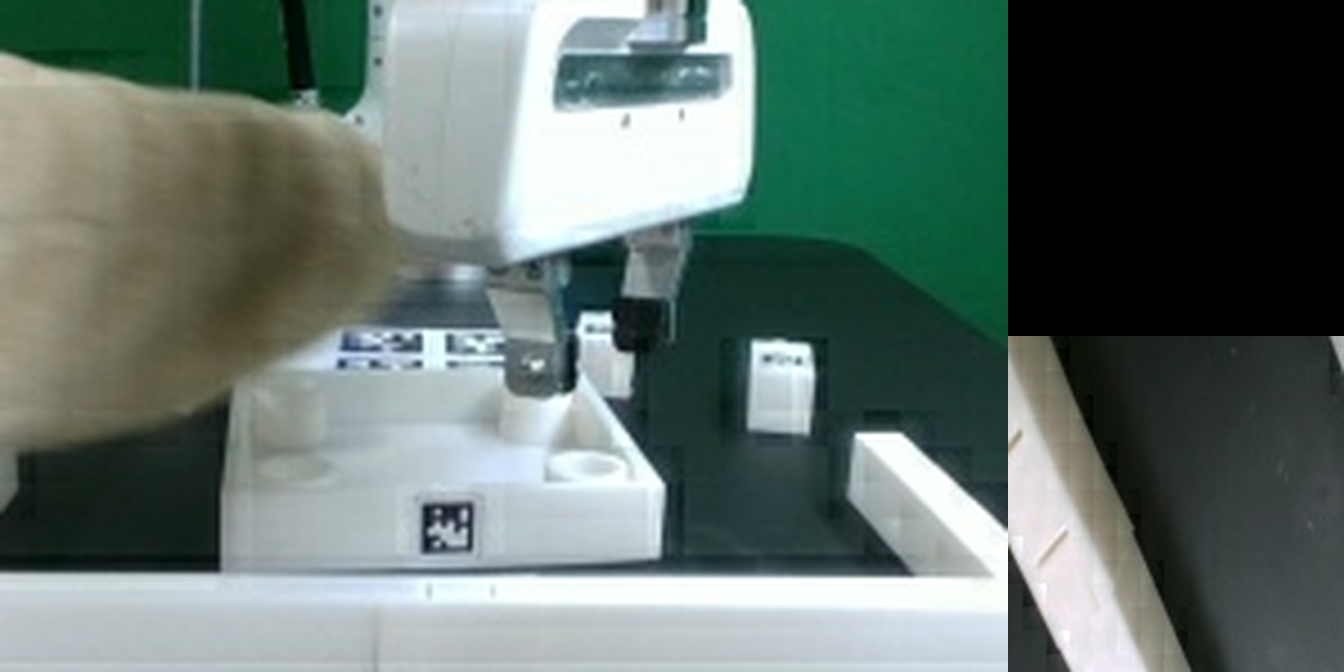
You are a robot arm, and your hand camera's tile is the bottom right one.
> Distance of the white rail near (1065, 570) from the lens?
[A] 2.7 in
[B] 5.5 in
[B]
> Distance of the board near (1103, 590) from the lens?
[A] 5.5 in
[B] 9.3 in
[A]
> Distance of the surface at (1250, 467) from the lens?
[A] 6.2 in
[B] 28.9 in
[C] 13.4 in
[A]
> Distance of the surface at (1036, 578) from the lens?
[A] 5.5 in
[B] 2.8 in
[A]
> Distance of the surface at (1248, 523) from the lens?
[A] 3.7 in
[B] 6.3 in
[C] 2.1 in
[B]
